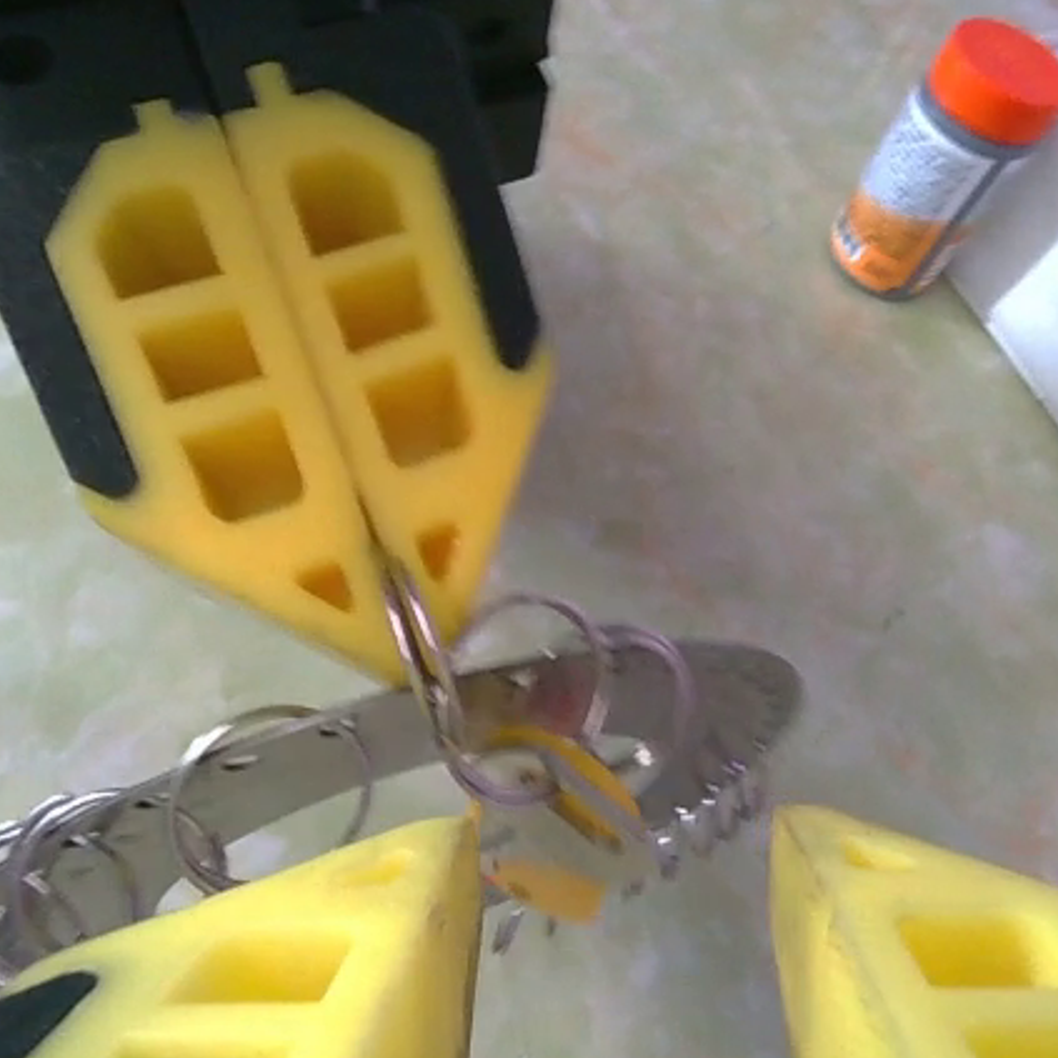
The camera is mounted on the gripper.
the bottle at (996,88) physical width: 5 cm
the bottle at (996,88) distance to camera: 35 cm
